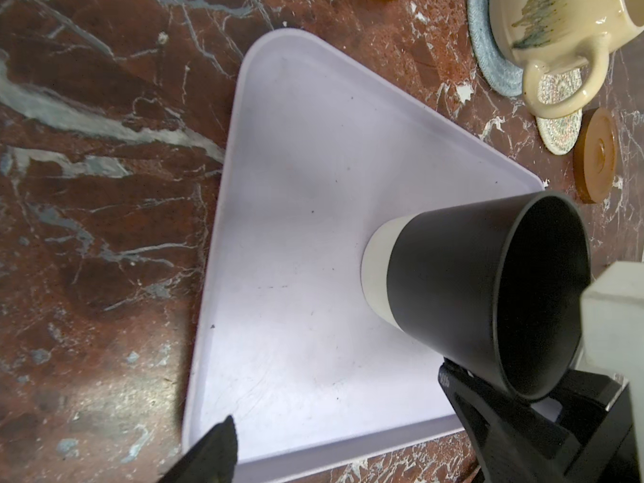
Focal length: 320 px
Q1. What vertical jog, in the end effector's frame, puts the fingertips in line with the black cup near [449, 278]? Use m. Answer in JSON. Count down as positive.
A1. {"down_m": -0.015}

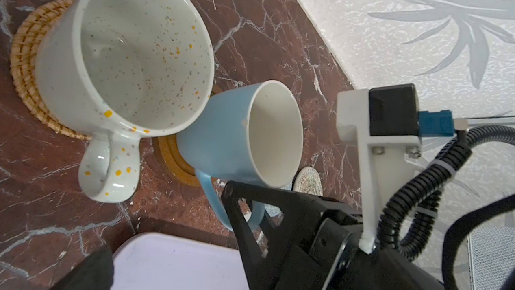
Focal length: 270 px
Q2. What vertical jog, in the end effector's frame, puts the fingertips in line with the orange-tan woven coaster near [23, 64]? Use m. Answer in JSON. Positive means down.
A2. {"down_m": -0.028}

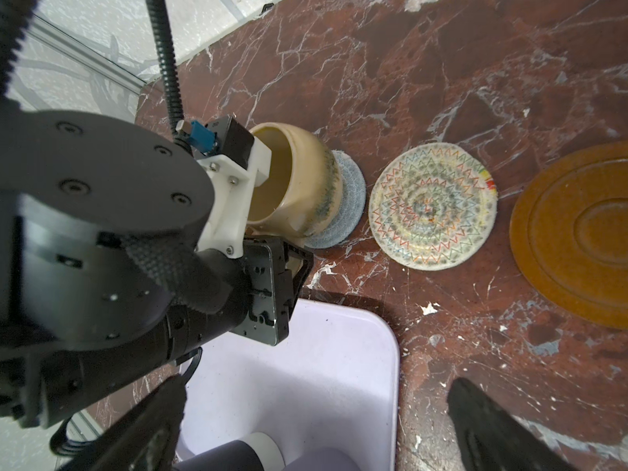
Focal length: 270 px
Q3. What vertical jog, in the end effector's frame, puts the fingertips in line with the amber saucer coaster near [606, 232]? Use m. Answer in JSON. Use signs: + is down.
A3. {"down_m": -0.014}

